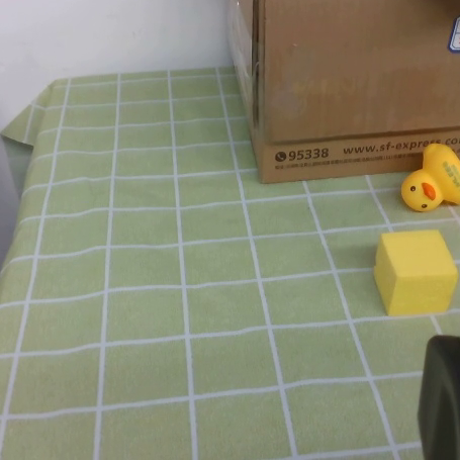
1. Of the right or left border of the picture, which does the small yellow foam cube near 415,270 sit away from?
Left.
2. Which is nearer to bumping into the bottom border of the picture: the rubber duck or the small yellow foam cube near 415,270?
The small yellow foam cube.
